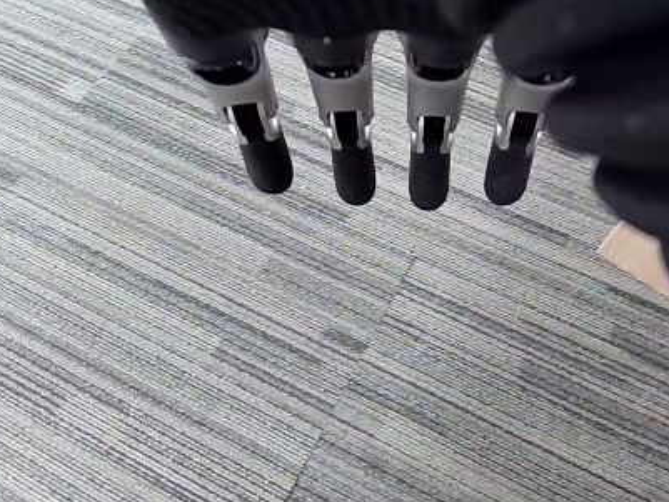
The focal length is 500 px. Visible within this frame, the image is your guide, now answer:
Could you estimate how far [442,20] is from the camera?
63 mm

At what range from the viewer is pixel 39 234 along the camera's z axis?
0.616 m

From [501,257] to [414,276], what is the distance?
0.321ft

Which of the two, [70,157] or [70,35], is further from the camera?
[70,35]

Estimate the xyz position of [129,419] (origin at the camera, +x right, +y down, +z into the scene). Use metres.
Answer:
(-0.194, 0.163, 0.517)

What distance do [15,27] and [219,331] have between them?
514mm

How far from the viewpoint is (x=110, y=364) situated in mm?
542

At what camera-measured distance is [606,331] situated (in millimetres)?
479

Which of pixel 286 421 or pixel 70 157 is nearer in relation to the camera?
pixel 286 421

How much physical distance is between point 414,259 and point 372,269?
4.7 cm

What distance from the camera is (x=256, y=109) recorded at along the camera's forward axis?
0.445ft

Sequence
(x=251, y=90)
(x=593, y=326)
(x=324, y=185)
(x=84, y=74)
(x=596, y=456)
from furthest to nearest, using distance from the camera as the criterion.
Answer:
(x=84, y=74) → (x=324, y=185) → (x=593, y=326) → (x=596, y=456) → (x=251, y=90)

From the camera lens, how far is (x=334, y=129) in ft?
0.578

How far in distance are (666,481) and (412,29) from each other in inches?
20.26

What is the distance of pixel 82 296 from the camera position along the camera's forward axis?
577 millimetres

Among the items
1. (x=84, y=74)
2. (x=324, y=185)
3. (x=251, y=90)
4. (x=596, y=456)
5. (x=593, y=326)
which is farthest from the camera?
(x=84, y=74)

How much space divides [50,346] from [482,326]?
438mm

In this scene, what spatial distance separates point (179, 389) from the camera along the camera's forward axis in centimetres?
52.2

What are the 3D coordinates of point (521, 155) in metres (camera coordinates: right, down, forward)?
(0.051, -0.026, 0.132)

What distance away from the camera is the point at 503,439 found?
1.490ft

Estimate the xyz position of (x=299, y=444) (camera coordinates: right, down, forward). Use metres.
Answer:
(-0.032, 0.185, 0.483)

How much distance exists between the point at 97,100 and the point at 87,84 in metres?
0.030

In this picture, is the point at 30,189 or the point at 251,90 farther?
the point at 30,189
